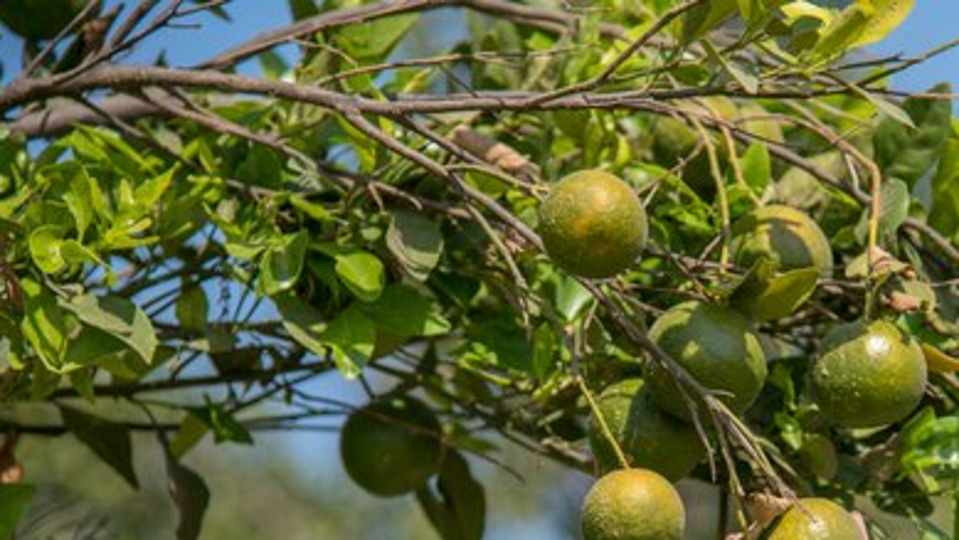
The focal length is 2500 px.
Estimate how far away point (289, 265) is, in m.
1.379
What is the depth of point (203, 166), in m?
1.429
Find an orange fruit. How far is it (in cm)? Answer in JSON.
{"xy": [869, 376], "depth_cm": 129.4}
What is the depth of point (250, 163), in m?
1.420
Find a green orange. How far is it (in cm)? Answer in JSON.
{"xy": [706, 356], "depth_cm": 128.2}
